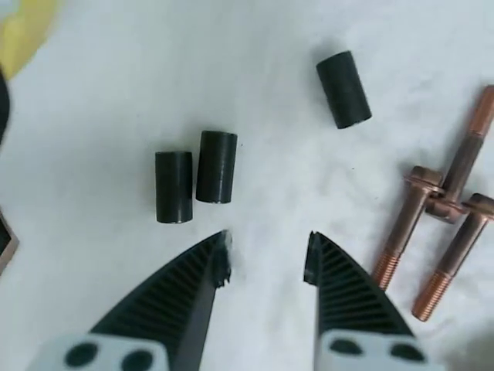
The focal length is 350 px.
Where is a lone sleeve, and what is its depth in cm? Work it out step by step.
Location: (343, 89)
Opposite edges: (332, 56), (354, 124)
Apparent size = sqrt((354 - 332)**2 + (124 - 56)**2) = 71 px
Real size ~ 3.4 cm
Distance from the camera = focal length * real size / apparent size = 350 * 3.4 / 71 = 16.8 cm
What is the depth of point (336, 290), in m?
0.10
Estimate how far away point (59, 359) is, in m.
0.07
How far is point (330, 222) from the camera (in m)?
0.19
